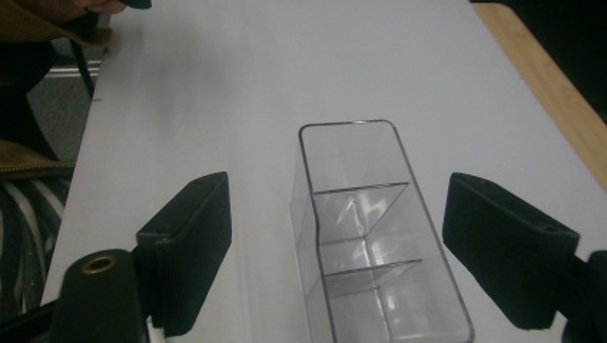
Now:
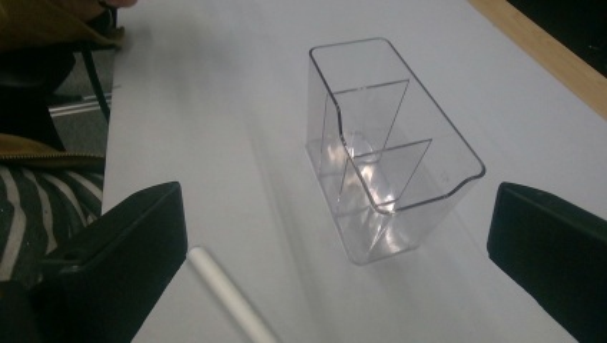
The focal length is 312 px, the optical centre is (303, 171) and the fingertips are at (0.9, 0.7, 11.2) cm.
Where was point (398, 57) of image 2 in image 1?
[400, 147]
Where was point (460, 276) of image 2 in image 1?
out of view
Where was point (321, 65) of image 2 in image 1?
[309, 153]
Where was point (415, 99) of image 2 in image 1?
[410, 208]
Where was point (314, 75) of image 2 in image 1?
[300, 164]
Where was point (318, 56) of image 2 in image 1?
[308, 139]
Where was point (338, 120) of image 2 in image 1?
[316, 233]
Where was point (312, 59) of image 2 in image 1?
[301, 142]
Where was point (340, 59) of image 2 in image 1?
[333, 142]
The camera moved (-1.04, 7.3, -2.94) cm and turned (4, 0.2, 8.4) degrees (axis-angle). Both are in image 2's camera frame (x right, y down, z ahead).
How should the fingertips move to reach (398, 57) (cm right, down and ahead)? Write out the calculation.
In image 1: (400, 147)
Lens distortion: small
With the camera's turn undone = (400, 147) rotated by (-4, -0.2, -8.4) degrees = (395, 155)
Parallax in y = 155 - 57 = 98 px
Pixels from centre = 155 - 171 = -16 px
Depth = (focal length * move down - pixels from centre * move ahead) / parallax = (312 * 7.3 - (-16) * (-2.94)) / 98 = (2277.6 - 47.04) / 98 = 2230.56 / 98 = 22.8 cm
Right of the camera = (x - centre x) * depth / focal length = (398 - 303) * 22.8 / 312 = 6.9 cm
Down from the camera = (y - centre y) * depth / focal length = (57 - 171) * 22.8 / 312 = -8.3 cm
From the fingertips = (right, down, depth) - fingertips = (6.9, -8.3, 22.8) - (0.9, 0.7, 11.2) = (6.0, -9.0, 11.6) cm
Between the fingers? no
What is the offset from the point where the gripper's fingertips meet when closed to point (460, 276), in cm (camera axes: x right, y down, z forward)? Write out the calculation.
In image 1: out of view, so can't triangulate
Depth by eye: about 23.5 cm
Right of the camera = (x - centre x) * depth / focal length = (460 - 303) * 23.5 / 312 = 11.8 cm
Down from the camera = (y - centre y) * depth / focal length = (276 - 171) * 23.5 / 312 = 7.9 cm
From the fingertips = (right, down, depth) - fingertips = (11.8, 7.9, 23.5) - (0.9, 0.7, 11.2) = (10.9, 7.2, 12.3) cm
Between the fingers? no
